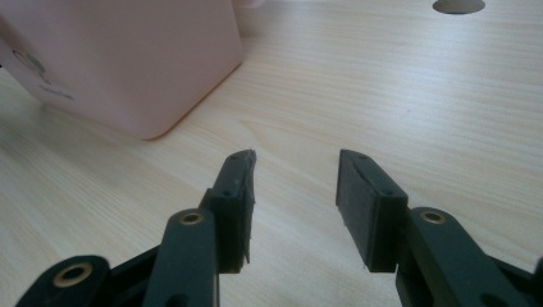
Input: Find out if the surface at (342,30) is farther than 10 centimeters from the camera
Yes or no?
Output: Yes.
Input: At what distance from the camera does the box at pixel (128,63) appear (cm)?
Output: 19.2
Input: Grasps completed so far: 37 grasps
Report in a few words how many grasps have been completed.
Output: 37 grasps
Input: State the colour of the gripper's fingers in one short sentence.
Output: The gripper's fingers are black.
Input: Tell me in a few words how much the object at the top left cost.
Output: Can't tell from the photo.
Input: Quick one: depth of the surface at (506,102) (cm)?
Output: 20.0
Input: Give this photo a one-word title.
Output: Tabletop
